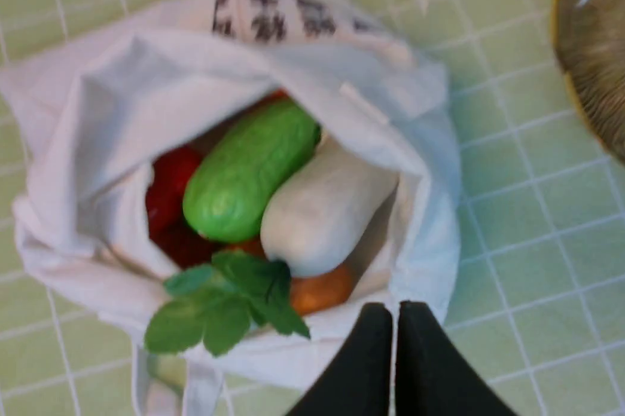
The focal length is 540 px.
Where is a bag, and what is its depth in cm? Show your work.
Location: (116, 97)
Opposite edges: (19, 252), (454, 134)
Apparent size = √((454 − 19)² + (252 − 134)²) = 451 px
Actual size ≈ 22.6 cm
Distance from the camera = focal length × actual size ÷ apparent size = 540 × 22.6 ÷ 451 = 27.1 cm
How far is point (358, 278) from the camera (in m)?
0.306
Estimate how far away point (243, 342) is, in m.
0.272
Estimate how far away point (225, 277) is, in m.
0.251
